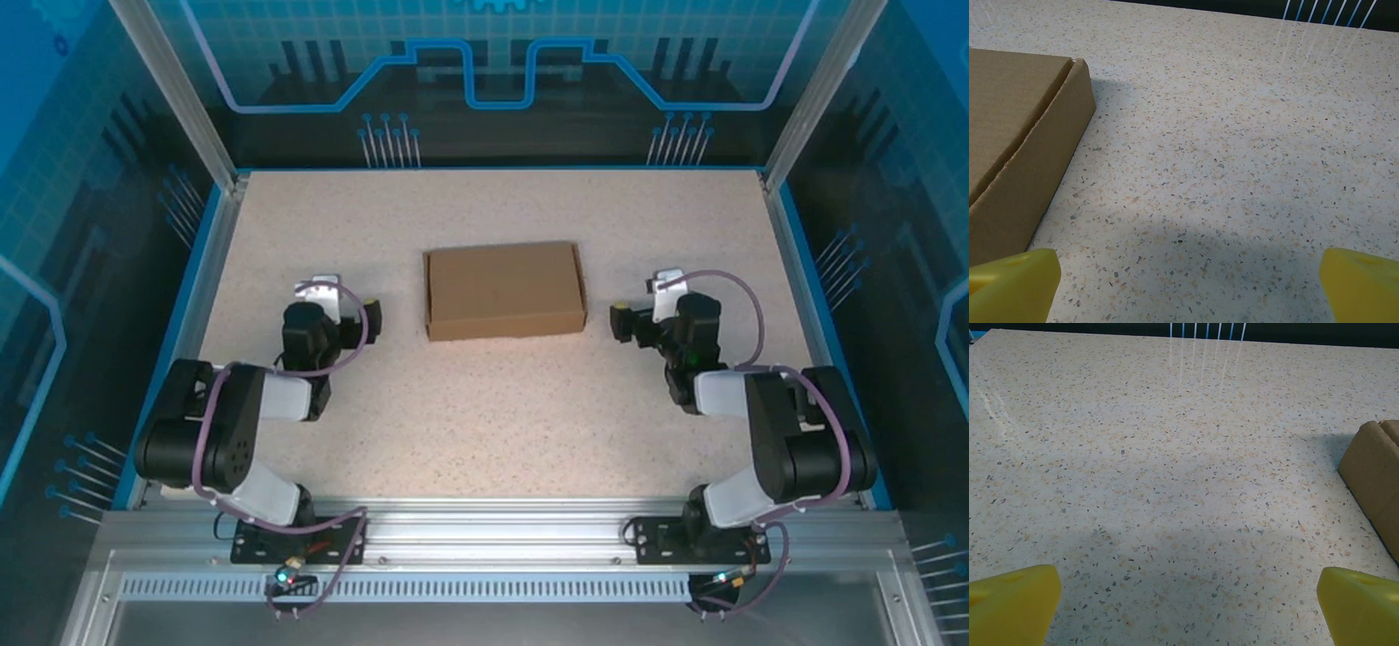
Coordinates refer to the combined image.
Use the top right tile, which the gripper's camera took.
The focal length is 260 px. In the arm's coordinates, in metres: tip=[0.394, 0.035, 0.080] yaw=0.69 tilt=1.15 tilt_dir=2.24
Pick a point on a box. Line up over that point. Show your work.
Box: pixel (1016, 135)
Spot straight below the gripper: (1183, 305)
Error right in the image: about -0.098 m
Error up in the image: about 0.077 m
Image right, in the arm's axes = (cos(yaw), sin(yaw)) = (cos(0.69), sin(0.69)) = (0.771, 0.637)
Image up, in the arm's axes = (-sin(yaw), cos(yaw)) = (-0.637, 0.771)
Move = error right * image right + error up * image up = -0.098 * (0.771, 0.637) + 0.077 * (-0.637, 0.771) = (-0.125, -0.003) m
Goal = tip + move = (0.394, 0.035) + (-0.125, -0.003) = (0.269, 0.032) m
Length of the move = sqrt((-0.125)^2 + (-0.003)^2) = 0.125 m
Lined up before moving (within 0.02 m)? 0.125 >= 0.02, so no
